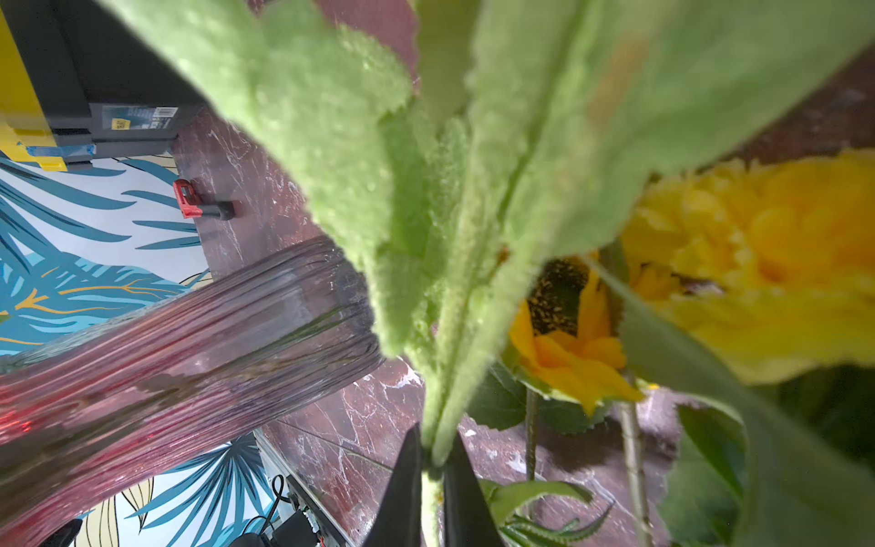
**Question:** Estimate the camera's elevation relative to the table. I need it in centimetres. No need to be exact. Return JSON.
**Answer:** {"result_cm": 13}

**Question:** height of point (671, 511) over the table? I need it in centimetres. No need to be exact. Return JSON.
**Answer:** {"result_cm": 3}

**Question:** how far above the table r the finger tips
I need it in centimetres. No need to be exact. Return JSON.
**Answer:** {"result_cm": 8}

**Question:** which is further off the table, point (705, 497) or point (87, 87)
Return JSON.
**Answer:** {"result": "point (87, 87)"}

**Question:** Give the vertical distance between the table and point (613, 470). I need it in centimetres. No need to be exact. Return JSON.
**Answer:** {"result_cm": 0}

